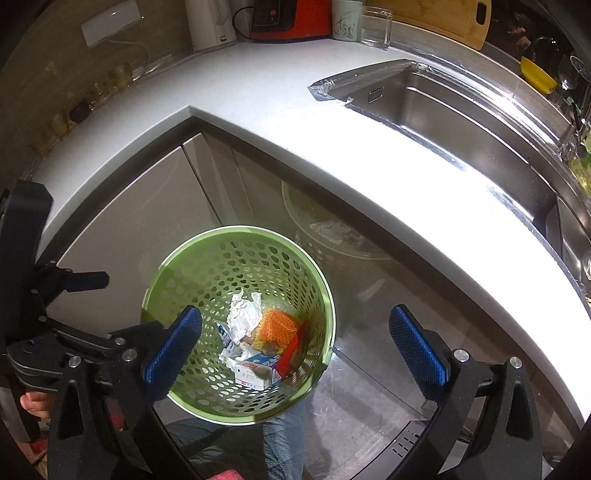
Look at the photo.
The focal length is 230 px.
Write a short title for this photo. Green Waste Basket in a Kitchen
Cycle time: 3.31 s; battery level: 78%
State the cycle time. The cycle time is 3.31 s.
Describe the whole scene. A gripper with blue pads is held over a green perforated basket containing crumpled white, orange and blue items. Behind it is a curved white countertop with glossy cabinets below and a steel sink on the right. A red appliance and a wooden board stand at the back of the counter.
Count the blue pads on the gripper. There are two blue pads on the gripper.
When you look at this picture and think about how far things are from the camera, which would you say is nearer, the steel sink @ (443, 110) or the white L-shaped countertop @ (258, 92)? the white L-shaped countertop
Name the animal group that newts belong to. Newts are amphibians.
